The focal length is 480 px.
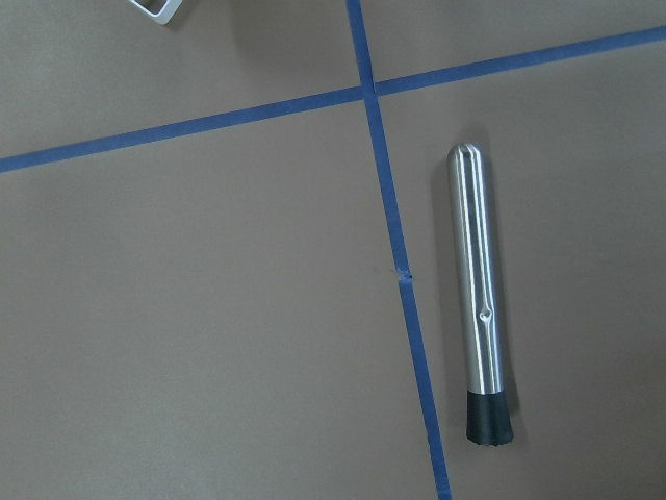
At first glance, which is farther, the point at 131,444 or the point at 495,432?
the point at 131,444

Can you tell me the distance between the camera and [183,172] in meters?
0.35

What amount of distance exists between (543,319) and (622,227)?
0.284ft

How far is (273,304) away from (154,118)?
160 millimetres

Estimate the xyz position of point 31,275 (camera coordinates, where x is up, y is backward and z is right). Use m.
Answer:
(-0.017, -0.360, -0.225)

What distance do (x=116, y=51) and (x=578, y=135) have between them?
0.34 m

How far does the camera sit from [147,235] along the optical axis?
35.6 cm

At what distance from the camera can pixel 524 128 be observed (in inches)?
13.60

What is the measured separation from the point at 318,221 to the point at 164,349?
14.9 centimetres

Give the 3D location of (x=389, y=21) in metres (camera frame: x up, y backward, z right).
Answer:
(0.164, -0.343, 0.040)

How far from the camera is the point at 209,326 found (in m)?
0.36

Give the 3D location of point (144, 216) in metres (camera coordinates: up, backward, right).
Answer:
(0.027, -0.355, -0.139)

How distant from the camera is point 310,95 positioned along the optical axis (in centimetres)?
34.7

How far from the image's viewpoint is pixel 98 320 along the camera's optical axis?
36.1 centimetres

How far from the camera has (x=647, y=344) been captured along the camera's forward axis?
0.35 meters

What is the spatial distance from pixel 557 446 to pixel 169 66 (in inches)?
15.67

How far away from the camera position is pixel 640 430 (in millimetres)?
357

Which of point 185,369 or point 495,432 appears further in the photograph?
point 185,369

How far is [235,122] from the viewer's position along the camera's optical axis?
35.0 centimetres

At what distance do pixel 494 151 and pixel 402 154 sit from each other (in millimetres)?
66

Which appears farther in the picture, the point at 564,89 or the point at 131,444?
the point at 131,444
